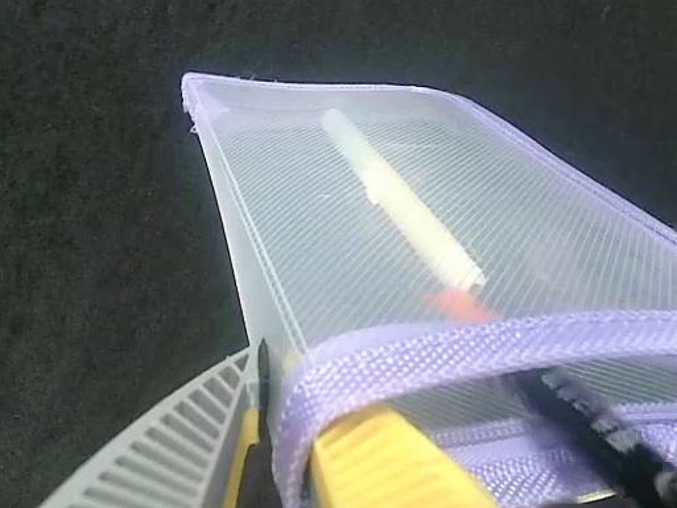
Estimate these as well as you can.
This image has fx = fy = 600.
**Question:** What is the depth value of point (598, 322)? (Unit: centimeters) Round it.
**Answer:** Approximately 13 centimeters.

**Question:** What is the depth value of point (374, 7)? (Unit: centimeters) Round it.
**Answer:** Approximately 30 centimeters.

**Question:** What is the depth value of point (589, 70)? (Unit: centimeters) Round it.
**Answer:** Approximately 32 centimeters.

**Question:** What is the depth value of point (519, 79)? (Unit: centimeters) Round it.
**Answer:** Approximately 31 centimeters.

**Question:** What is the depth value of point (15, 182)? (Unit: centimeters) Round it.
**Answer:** Approximately 27 centimeters.

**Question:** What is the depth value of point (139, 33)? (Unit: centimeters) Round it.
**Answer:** Approximately 28 centimeters.

